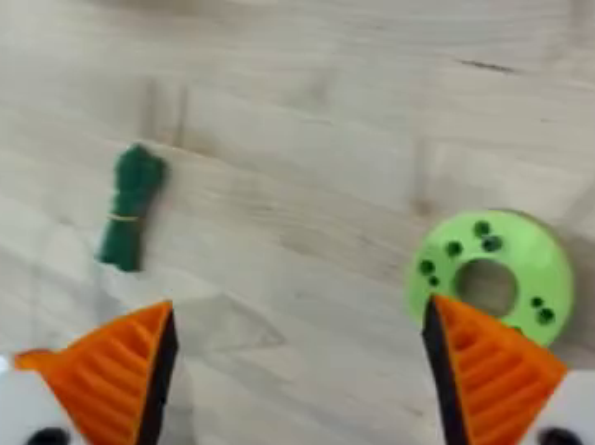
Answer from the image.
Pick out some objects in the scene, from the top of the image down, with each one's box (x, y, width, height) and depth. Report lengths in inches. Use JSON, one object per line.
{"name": "green string bundle", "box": [97, 145, 69, 128], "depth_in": 18.0}
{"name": "green plastic ring", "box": [404, 210, 170, 136], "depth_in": 12.6}

